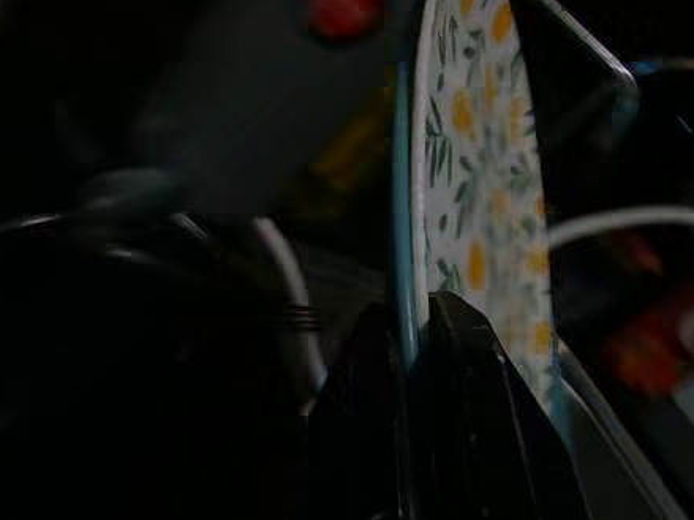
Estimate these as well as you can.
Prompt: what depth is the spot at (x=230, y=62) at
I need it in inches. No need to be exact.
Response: 12

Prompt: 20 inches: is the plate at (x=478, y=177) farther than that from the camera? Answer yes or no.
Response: no

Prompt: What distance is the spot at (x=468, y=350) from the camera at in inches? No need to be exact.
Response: 3

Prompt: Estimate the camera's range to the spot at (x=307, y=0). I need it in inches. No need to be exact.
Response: 11

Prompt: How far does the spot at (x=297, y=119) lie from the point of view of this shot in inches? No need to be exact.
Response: 13

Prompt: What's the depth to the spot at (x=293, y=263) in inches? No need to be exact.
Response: 17

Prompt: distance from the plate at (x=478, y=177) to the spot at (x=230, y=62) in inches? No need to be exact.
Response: 7

